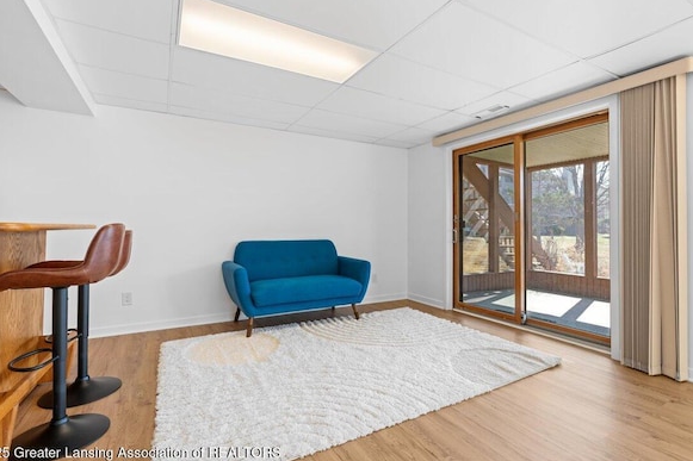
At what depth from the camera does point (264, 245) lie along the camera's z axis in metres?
4.06

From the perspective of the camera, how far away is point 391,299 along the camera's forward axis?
5110 millimetres

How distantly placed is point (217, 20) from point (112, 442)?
7.92 ft

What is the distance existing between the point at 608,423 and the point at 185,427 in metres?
2.23

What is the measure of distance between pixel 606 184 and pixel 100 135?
477cm

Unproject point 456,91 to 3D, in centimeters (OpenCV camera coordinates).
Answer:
(97, -123, 307)

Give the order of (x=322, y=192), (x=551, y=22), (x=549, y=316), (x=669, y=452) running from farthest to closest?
(x=322, y=192), (x=549, y=316), (x=551, y=22), (x=669, y=452)

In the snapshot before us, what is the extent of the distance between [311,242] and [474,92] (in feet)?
8.01

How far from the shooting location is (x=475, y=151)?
4359mm

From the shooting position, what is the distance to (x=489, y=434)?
71.8 inches

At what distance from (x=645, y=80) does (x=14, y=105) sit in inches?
203

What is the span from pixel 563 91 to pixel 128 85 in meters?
3.74

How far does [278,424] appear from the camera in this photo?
1.89m

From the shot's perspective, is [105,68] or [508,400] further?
[105,68]

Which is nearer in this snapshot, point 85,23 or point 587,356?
point 85,23

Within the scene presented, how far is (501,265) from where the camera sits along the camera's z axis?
4082mm

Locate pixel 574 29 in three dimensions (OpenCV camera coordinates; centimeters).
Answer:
(139, -123, 208)

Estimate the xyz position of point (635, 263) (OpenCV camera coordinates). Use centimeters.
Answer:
(220, 25, 265)

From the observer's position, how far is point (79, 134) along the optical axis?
341 cm

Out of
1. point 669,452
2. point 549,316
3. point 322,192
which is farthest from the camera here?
point 322,192

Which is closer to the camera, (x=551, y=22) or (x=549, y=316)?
(x=551, y=22)

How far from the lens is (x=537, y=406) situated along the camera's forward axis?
208 centimetres

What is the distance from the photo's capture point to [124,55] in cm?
249
